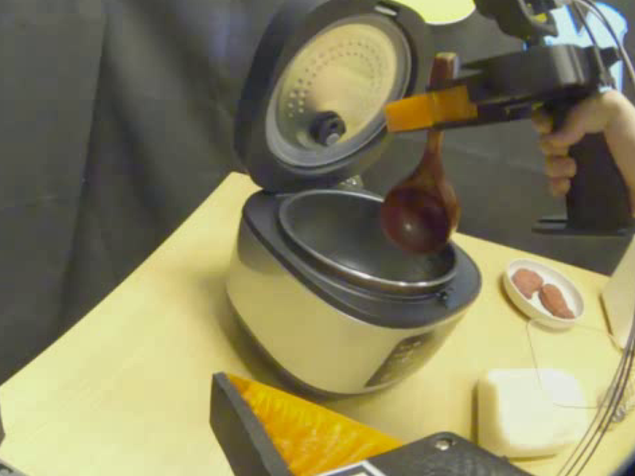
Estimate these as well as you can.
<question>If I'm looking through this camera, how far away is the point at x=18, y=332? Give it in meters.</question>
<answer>0.823</answer>
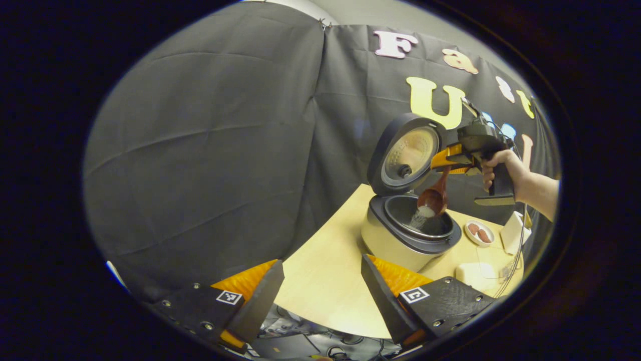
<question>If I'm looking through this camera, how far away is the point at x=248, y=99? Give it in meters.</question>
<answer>0.543</answer>
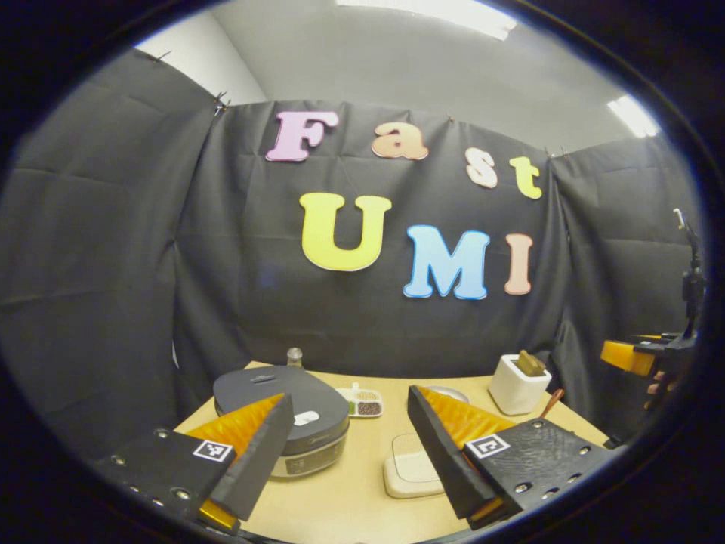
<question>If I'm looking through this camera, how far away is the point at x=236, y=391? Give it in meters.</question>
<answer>0.380</answer>
